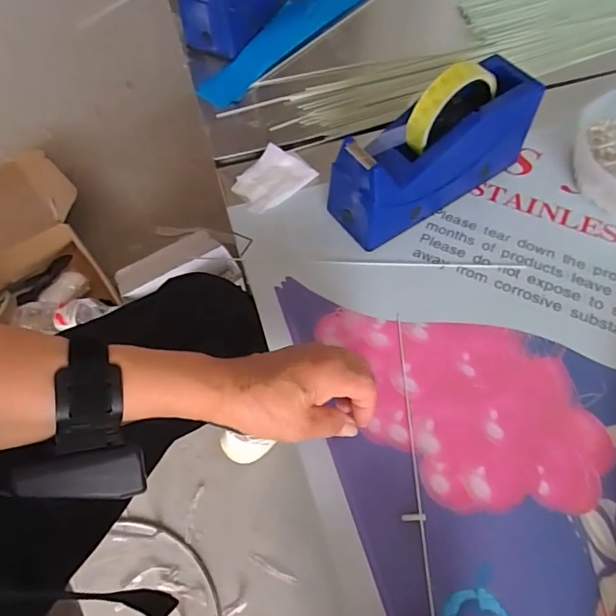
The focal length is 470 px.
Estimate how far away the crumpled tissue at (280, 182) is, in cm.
50.5
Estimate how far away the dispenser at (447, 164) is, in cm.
44.4
